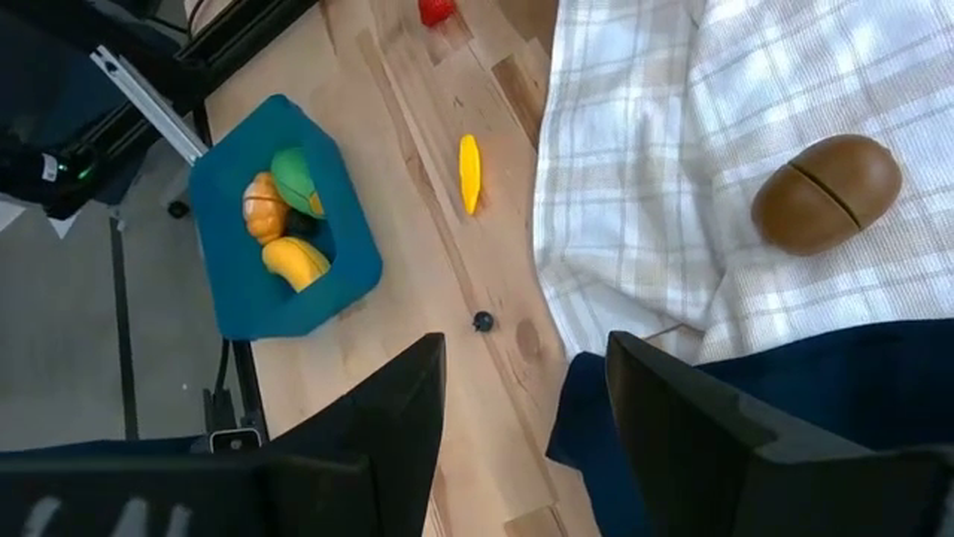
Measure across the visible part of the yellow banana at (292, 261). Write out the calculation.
True size ≈ 3.5 cm
Opposite edges: (279, 275), (309, 245)
Size in pixels = sqrt((309 - 279)^2 + (275 - 245)^2) = 42 px
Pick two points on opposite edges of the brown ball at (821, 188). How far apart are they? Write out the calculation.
True size ≈ 4.8 cm
Opposite edges: (800, 154), (852, 236)
Size in pixels = sqrt((852 - 800)^2 + (236 - 154)^2) = 97 px
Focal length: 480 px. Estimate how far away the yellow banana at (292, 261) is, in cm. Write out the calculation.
Distance from the camera = focal length * true size / size in pixels = 480 * 3.5 / 42 = 40.0 cm
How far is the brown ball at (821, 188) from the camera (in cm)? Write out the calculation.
Distance from the camera = focal length * true size / size in pixels = 480 * 4.8 / 97 = 23.8 cm
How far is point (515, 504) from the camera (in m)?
0.317
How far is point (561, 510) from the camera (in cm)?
30.5
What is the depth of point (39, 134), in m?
0.609
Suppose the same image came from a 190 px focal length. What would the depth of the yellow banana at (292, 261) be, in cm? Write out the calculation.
Distance from the camera = focal length * true size / size in pixels = 190 * 3.5 / 42 = 15.8 cm
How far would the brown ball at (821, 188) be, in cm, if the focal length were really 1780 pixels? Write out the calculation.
Distance from the camera = focal length * true size / size in pixels = 1780 * 4.8 / 97 = 88.1 cm
